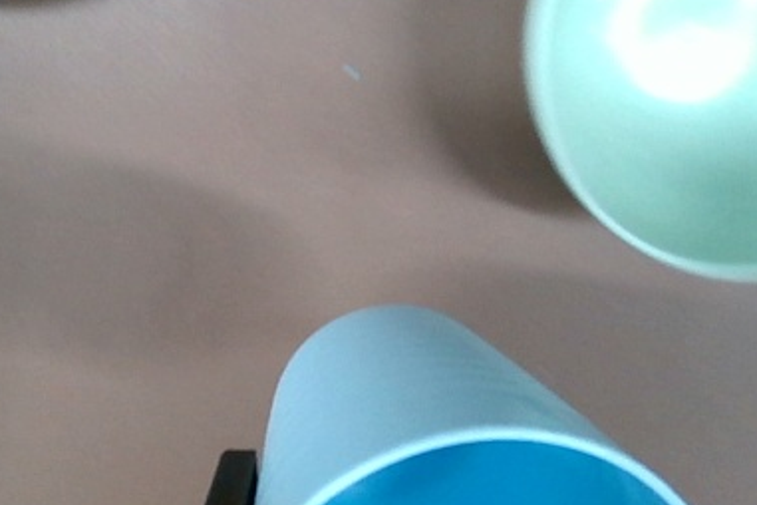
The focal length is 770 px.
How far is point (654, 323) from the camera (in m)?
0.284
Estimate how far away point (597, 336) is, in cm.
28.6
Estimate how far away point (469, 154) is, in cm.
27.0
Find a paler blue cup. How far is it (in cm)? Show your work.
Pixel: (412, 442)
Endpoints: (256, 504), (681, 502)
Size in the image = sqrt((681 - 256)^2 + (504 - 502)^2) = 425 px
Physical size: about 6.9 cm
Distance = focal length * physical size / size in the image = 770 * 6.9 / 425 = 12.5 cm
